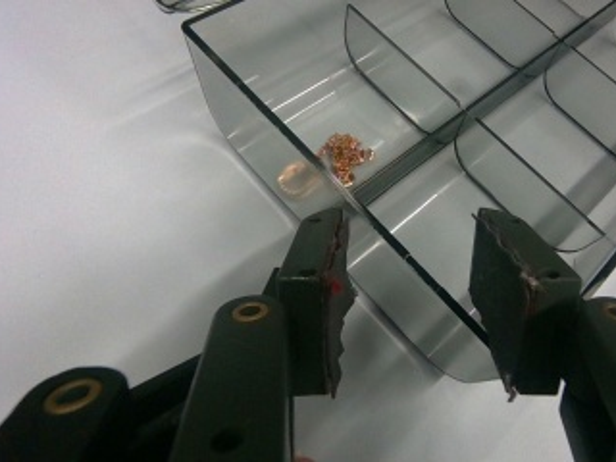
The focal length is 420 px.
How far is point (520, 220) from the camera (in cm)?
9.0
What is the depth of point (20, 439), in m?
0.049
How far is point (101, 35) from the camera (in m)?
0.161
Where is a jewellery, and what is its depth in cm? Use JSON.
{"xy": [341, 149], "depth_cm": 15.2}
